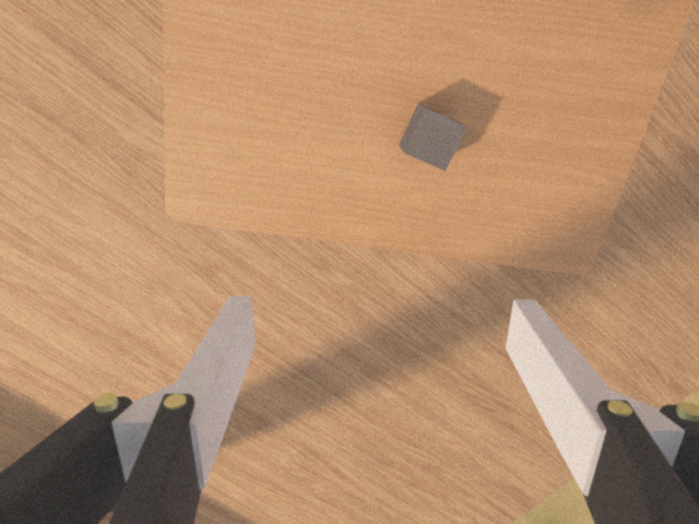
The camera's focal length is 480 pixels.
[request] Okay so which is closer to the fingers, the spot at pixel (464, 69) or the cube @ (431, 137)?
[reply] cube @ (431, 137)
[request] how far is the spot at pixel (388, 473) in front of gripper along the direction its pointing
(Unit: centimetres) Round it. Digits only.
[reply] 23
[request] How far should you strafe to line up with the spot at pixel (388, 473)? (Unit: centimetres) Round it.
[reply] 3 to the right
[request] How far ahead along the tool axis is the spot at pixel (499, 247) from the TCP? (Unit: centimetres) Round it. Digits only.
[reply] 23
